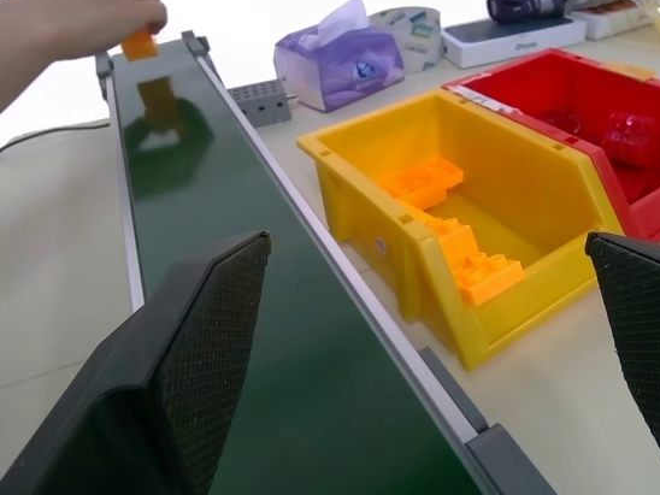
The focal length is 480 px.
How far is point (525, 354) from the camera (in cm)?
25.3
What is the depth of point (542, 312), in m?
0.24
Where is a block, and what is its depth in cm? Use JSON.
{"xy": [142, 43], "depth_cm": 44.4}
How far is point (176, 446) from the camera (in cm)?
6.2
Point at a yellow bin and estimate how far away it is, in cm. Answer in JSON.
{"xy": [482, 217], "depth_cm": 35.0}
